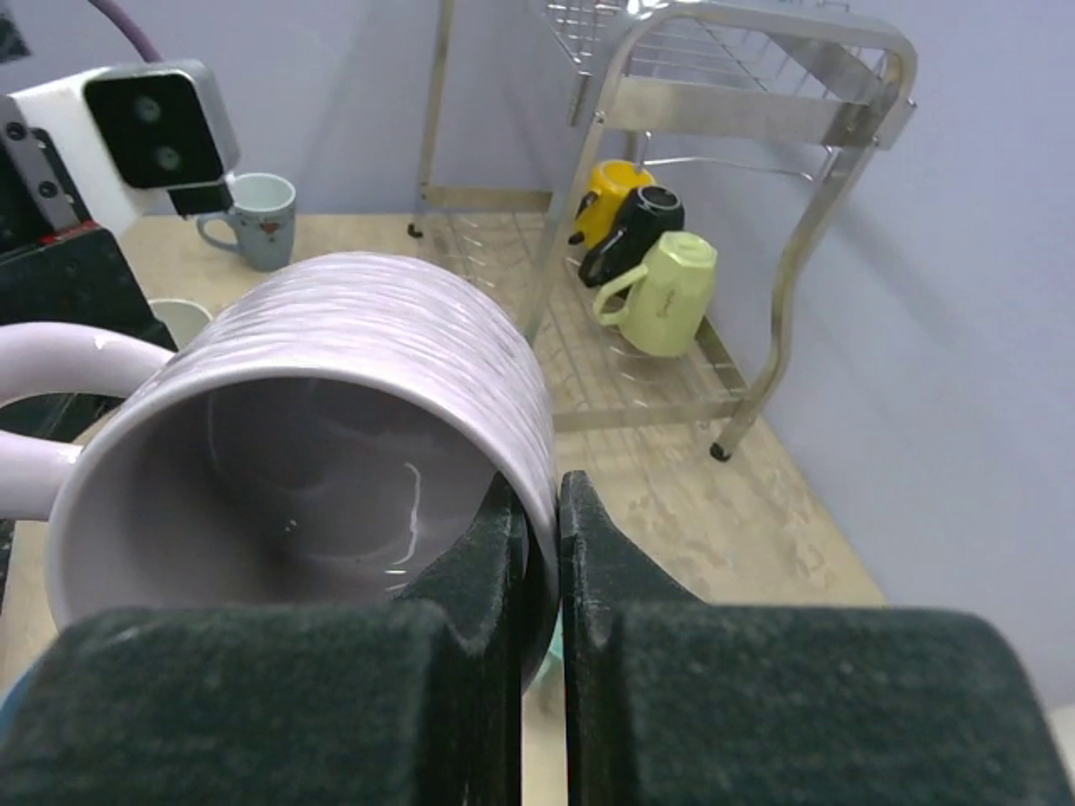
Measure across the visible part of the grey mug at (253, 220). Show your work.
True size ≈ 9.3 cm
Endpoints: (237, 252), (277, 177)
Apparent size = sqrt((277 - 237)^2 + (252 - 177)^2) = 85 px
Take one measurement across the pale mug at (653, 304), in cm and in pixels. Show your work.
True size ≈ 12.5 cm
Endpoints: (629, 341), (698, 237)
Apparent size = sqrt((698 - 629)^2 + (341 - 237)^2) = 125 px
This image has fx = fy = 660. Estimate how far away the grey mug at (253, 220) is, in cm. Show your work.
Distance from the camera = focal length * true size / apparent size = 660 * 9.3 / 85 = 72.2 cm
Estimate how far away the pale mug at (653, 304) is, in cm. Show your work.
Distance from the camera = focal length * true size / apparent size = 660 * 12.5 / 125 = 66.0 cm
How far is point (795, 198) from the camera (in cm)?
67.7
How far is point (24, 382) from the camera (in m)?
0.144
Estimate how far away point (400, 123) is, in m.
0.808
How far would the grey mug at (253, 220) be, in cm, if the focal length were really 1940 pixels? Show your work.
Distance from the camera = focal length * true size / apparent size = 1940 * 9.3 / 85 = 212.3 cm
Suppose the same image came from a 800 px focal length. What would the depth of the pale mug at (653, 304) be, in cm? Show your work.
Distance from the camera = focal length * true size / apparent size = 800 * 12.5 / 125 = 80.0 cm
